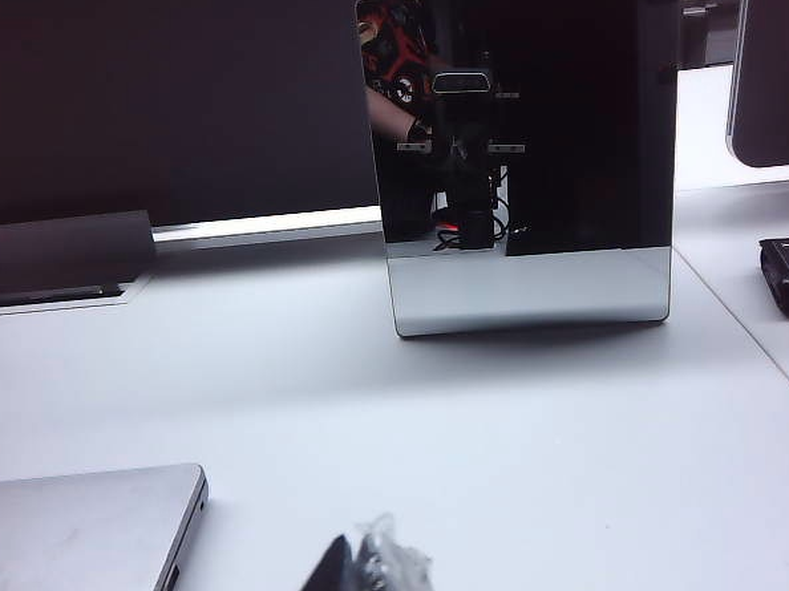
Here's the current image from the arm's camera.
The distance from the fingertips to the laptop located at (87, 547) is 24.7 cm.
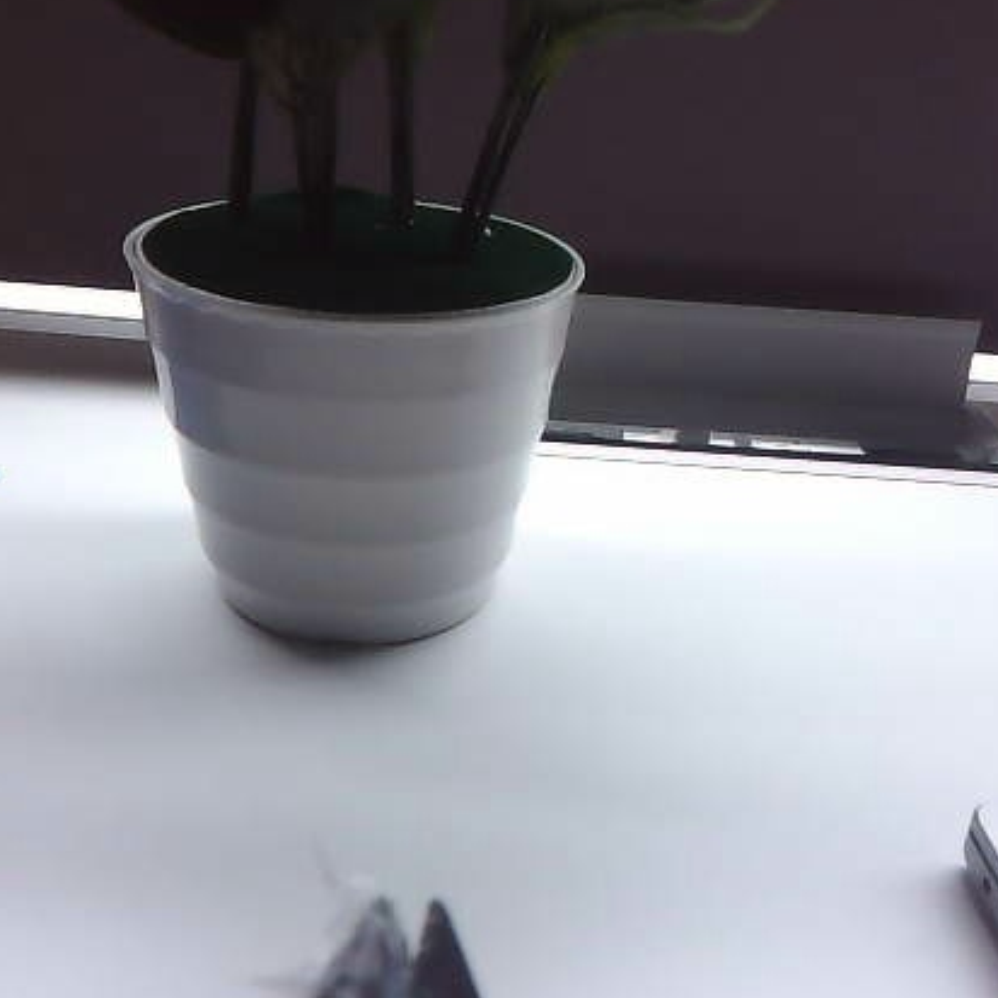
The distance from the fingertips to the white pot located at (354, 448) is 26.3 cm.
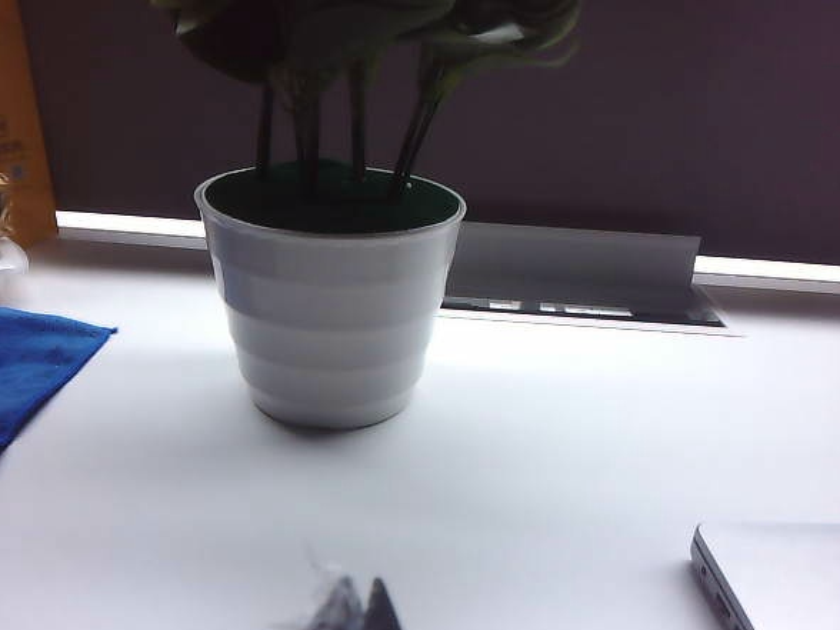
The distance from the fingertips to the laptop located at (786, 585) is 26.3 cm.
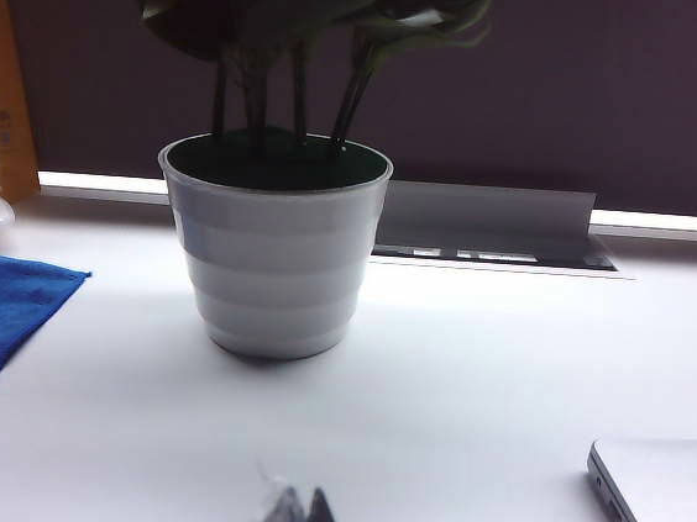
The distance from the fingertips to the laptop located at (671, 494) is 26.3 cm.
